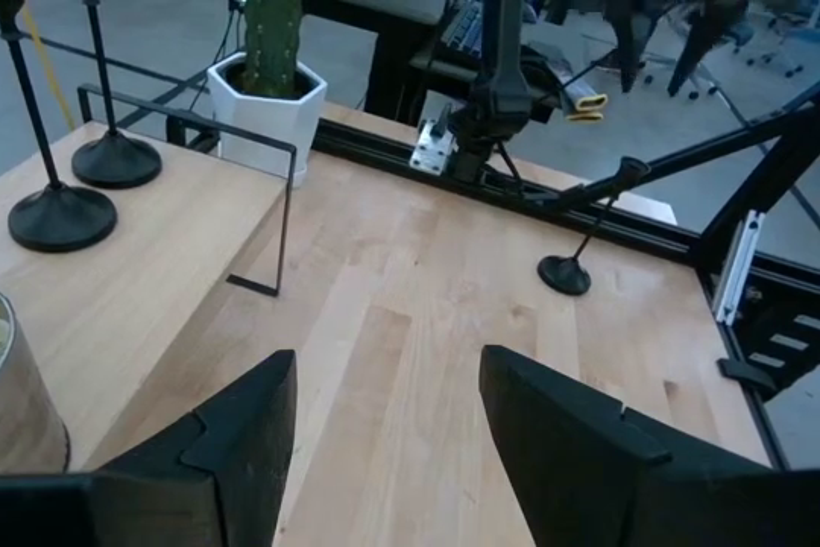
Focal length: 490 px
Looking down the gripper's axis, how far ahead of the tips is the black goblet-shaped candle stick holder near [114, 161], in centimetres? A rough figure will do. 30 cm ahead.
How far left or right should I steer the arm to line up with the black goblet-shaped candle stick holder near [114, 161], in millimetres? About 189 mm left, I think.
